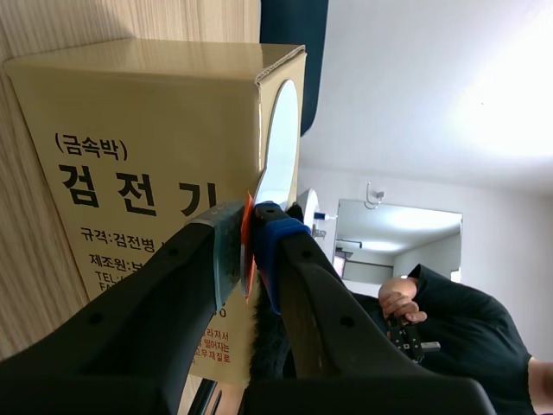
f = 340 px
How far off is the box seen at (130,130) from the white paddle seen at (278,142), in metres? Return JSON.
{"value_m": 0.06}
Give me the range from the camera to the white paddle seen at (278,142). Use metres. Return JSON.
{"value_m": 0.15}
Check whether the box seen at (130,130) lies at a greater depth than the spot at pixel (370,345). Return JSON.
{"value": true}
The spot at pixel (490,67) and the spot at pixel (358,137): how much farther off is the second one, in metres? Return JSON.
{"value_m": 0.70}
Judging by depth only, is the spot at pixel (506,44) nearer to the viewer than the spot at pixel (440,215)? Return JSON.
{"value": true}
what depth is the spot at pixel (379,200) at
Use metres. Return JSON.
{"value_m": 2.54}
Compute the depth of the spot at pixel (539,258) in camera coordinates. Use metres. Return JSON.
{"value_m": 2.30}
How far from the spot at pixel (358,137) is the spot at pixel (379,200), in metres? Return JSON.
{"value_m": 0.65}
